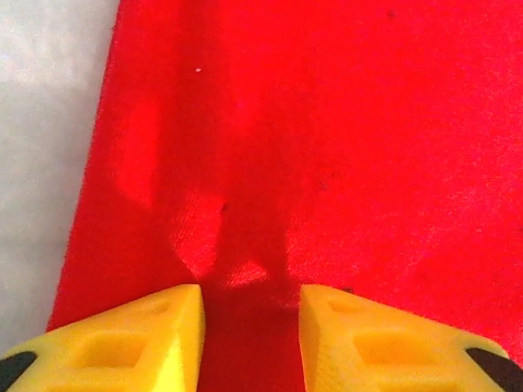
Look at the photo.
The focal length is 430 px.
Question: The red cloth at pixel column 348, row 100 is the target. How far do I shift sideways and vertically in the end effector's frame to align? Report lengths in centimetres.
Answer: You'd move 2.7 centimetres right and 3.5 centimetres up.

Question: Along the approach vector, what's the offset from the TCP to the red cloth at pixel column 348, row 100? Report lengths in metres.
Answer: 0.037 metres from the fingertips.

